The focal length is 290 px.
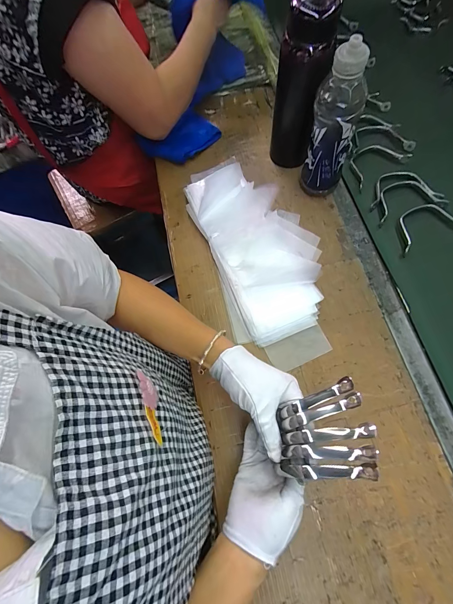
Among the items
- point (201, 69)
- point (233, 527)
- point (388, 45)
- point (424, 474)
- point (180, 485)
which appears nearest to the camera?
point (180, 485)

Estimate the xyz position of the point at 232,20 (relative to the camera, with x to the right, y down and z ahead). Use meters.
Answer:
(0.017, -0.715, 0.749)

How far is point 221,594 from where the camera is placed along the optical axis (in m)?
0.285

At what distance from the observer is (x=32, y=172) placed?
3.479 ft

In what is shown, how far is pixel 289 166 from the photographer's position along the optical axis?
0.578 m

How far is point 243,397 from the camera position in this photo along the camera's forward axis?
1.055 feet

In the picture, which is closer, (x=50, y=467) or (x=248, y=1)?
(x=50, y=467)

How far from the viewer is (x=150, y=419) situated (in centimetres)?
25.6

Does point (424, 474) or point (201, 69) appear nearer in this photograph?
point (424, 474)

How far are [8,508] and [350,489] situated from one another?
38.2 centimetres

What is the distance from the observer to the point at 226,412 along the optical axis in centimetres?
42.3

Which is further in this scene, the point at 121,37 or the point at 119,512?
the point at 121,37

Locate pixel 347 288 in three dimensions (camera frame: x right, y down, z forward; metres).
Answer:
(0.203, -0.022, 0.479)

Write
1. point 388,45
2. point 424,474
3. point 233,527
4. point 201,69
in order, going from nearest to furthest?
point 233,527 < point 424,474 < point 201,69 < point 388,45

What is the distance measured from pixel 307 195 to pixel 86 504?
21.74 inches

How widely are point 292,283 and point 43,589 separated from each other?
403 mm

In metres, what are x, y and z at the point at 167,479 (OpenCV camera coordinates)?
(-0.049, 0.151, 0.244)

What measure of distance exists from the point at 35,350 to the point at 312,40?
502 mm

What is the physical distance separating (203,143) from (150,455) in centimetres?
58.1

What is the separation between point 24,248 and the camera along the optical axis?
0.225 meters

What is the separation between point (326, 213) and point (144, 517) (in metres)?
0.515

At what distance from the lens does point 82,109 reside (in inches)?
20.49

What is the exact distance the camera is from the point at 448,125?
0.597m
